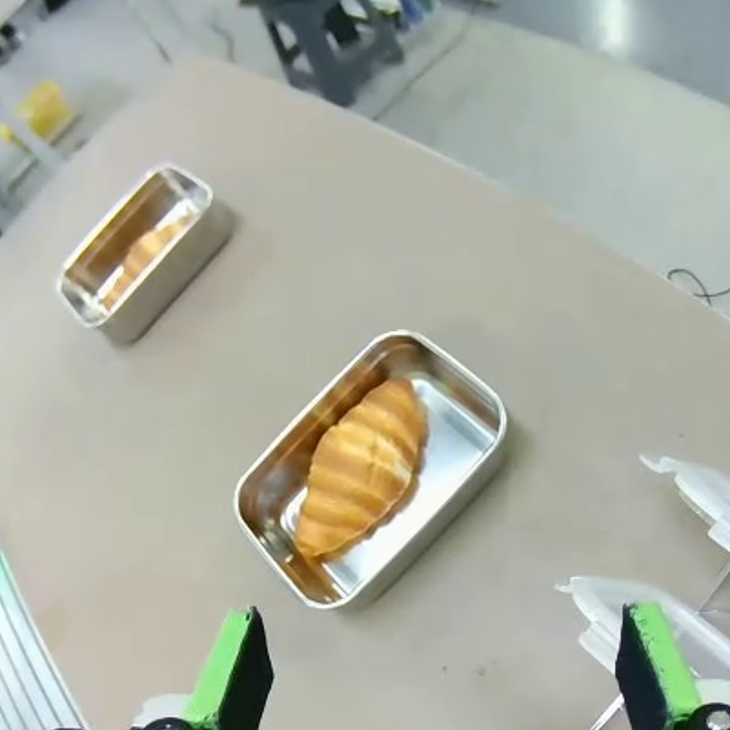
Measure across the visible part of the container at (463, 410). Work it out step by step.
Actual size: about 12.7 cm
Edge pixels: (306, 409), (437, 533)
Size in the image = sqrt((437 - 306)^2 + (533 - 409)^2) = 180 px
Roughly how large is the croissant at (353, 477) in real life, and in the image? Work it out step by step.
Actual size: about 13.1 cm
Edge pixels: (295, 536), (423, 408)
Size in the image = sqrt((423 - 295)^2 + (536 - 408)^2) = 181 px
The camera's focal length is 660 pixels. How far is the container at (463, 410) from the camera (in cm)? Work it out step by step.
Distance = focal length * actual size / size in the image = 660 * 12.7 / 180 = 46.6 cm
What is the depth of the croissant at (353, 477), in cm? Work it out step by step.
Distance = focal length * actual size / size in the image = 660 * 13.1 / 181 = 47.8 cm
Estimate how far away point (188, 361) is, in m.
0.602
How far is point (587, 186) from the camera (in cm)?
164.1
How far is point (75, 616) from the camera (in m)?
0.539
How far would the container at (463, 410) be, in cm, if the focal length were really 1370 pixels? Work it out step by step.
Distance = focal length * actual size / size in the image = 1370 * 12.7 / 180 = 96.7 cm
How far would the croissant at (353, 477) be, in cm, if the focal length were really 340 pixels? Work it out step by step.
Distance = focal length * actual size / size in the image = 340 * 13.1 / 181 = 24.6 cm
